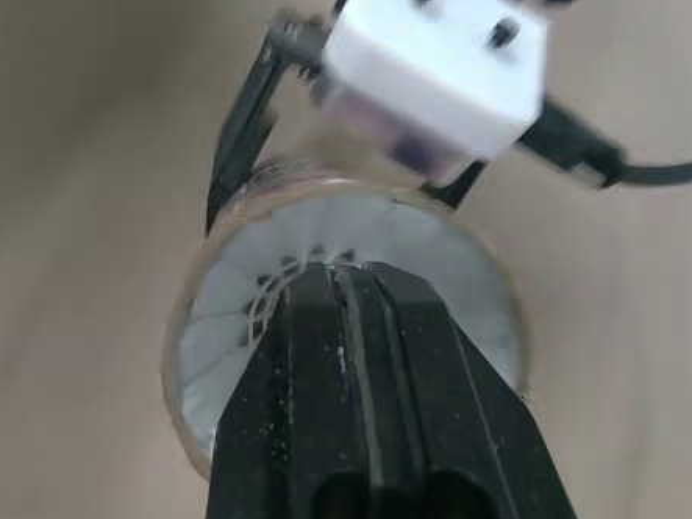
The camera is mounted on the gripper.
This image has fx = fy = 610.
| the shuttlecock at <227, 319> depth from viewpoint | 5 inches. |
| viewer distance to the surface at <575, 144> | 6 inches. |
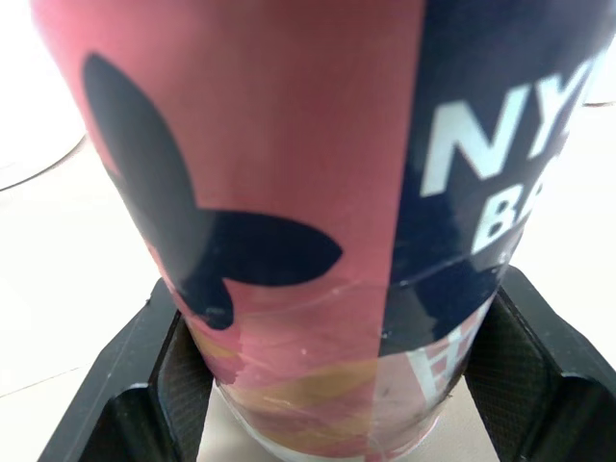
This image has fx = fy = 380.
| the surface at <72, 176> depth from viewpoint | 7 inches. |
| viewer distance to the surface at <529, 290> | 3 inches. |
